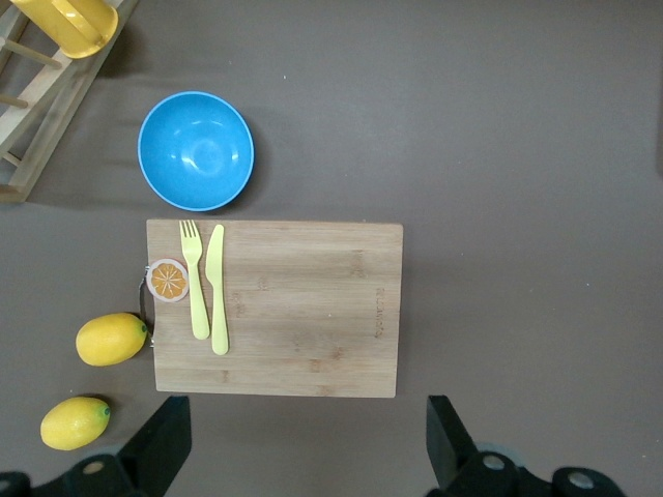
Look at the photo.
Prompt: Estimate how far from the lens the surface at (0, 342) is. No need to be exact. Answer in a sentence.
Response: The depth is 22 inches.

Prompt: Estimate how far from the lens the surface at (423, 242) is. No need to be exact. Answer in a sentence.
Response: The depth is 21 inches.

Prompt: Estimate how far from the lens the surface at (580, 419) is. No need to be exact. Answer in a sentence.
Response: The depth is 22 inches.

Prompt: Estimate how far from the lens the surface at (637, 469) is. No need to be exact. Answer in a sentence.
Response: The depth is 22 inches.

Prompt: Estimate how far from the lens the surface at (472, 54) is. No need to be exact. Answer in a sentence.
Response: The depth is 19 inches.

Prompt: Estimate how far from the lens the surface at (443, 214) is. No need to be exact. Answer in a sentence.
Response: The depth is 20 inches.

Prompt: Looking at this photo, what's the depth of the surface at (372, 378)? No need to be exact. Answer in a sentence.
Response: The depth is 21 inches.

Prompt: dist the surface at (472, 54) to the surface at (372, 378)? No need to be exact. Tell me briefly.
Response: approx 17 inches

